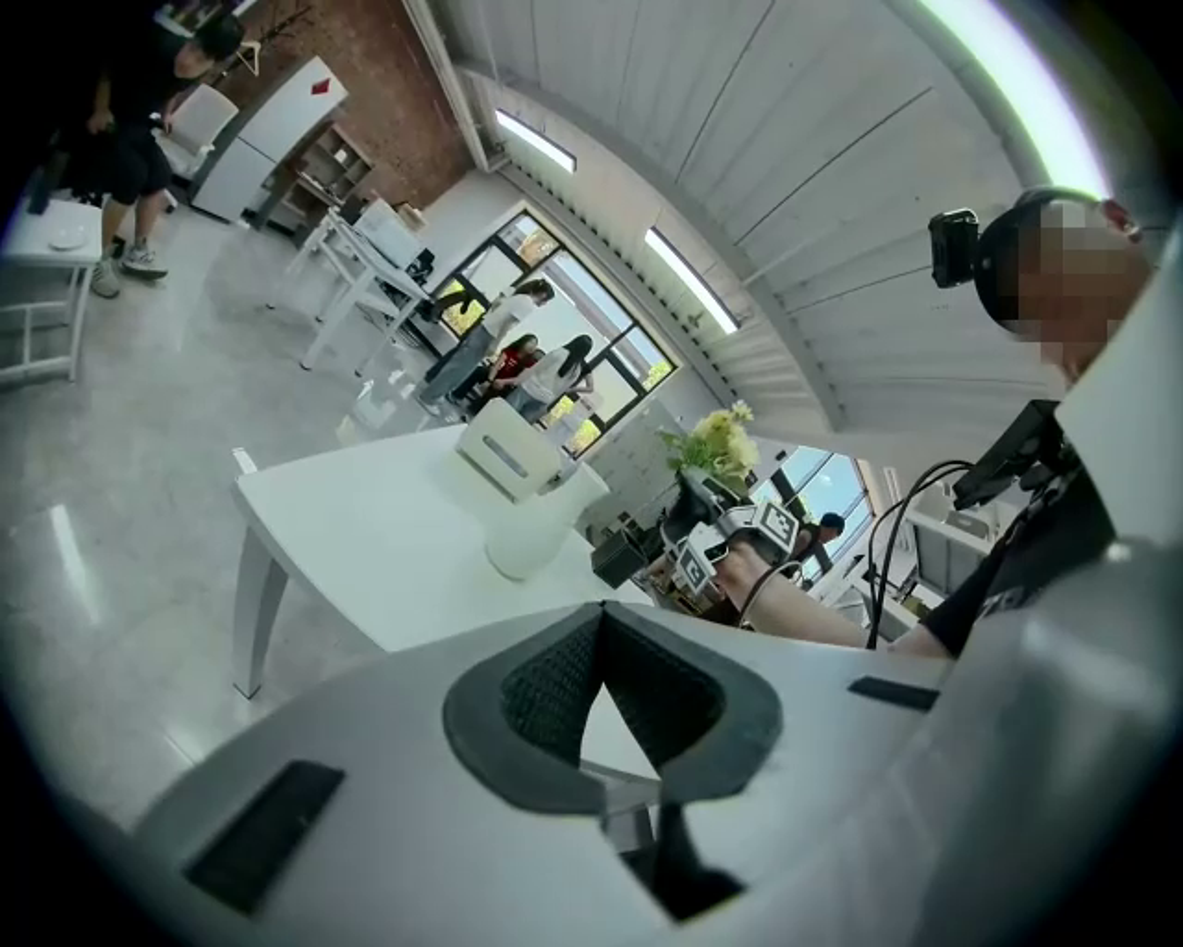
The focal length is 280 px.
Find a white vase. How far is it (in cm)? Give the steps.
Position in the image: (531, 531)
Edge pixels: (526, 500), (564, 538)
Size in pixels = √((564 − 526)² + (538 − 500)²) = 54 px
Physical size ≈ 7.9 cm
Depth = focal length × physical size / size in pixels = 280 × 7.9 / 54 = 41.0 cm
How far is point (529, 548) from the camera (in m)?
0.392
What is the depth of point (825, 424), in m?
2.285
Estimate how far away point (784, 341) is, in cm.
200.1
